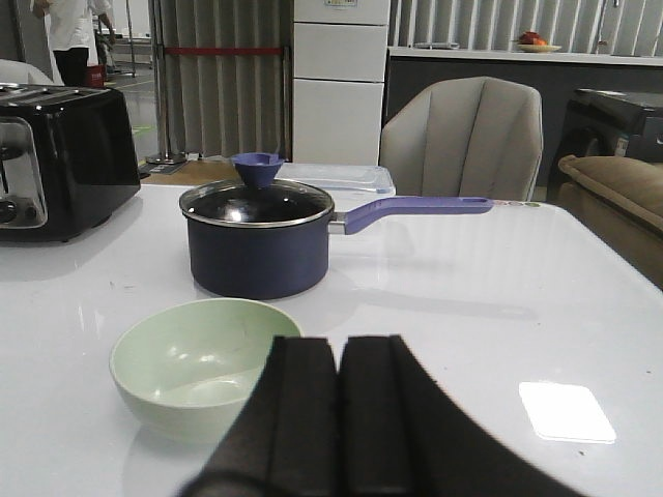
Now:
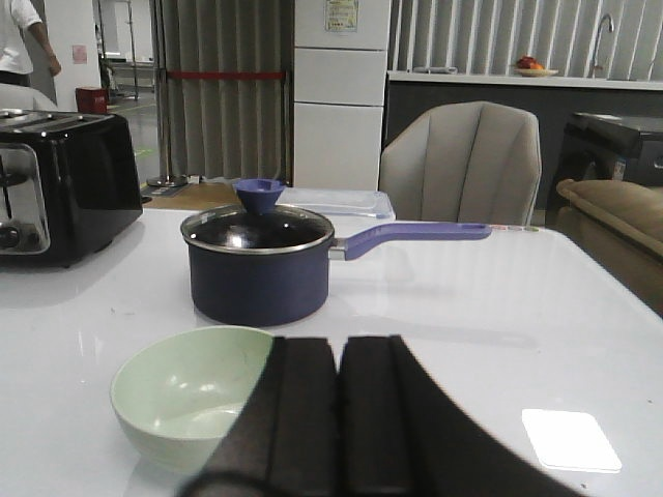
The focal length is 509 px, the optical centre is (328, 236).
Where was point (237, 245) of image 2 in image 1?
[236, 219]
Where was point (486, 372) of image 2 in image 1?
[485, 344]
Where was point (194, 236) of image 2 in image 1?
[192, 210]
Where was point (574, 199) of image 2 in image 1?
[575, 175]
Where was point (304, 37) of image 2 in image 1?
[303, 12]
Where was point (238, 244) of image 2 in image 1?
[237, 218]
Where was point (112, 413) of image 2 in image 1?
[112, 383]
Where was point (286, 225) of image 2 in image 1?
[285, 199]
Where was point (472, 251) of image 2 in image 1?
[473, 226]
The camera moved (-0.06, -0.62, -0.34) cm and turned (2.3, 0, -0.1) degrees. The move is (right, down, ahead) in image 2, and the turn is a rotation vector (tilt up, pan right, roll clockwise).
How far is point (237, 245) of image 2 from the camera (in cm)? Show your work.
Match in image 1: (236, 219)
Lens distortion: small
Corrected for the turn = (236, 219) rotated by (-2.3, 0, 0.1) degrees = (236, 239)
Shift in y = 239 − 245 = -6 px, too small to triangulate
Depth ≈ 57.5 cm
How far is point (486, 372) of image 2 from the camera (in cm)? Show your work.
Match in image 1: (485, 344)
Lens distortion: small
Corrected for the turn = (485, 344) rotated by (-2.3, 0, 0.1) degrees = (486, 366)
Shift in y = 366 − 372 = -6 px, too small to triangulate
Depth ≈ 48.3 cm
